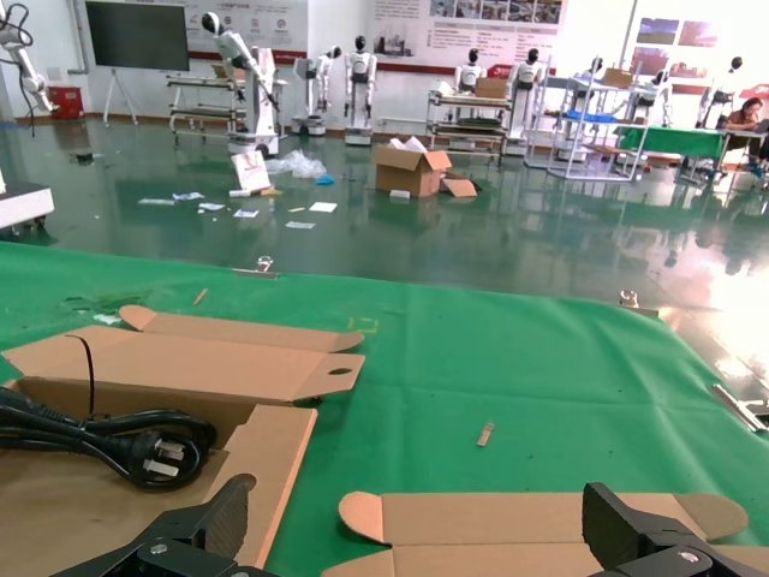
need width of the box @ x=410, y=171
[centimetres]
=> Something like 33.9 cm.
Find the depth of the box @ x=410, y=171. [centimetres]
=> Maybe 401.5 cm.
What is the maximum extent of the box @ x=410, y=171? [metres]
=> About 0.568 m, I think.
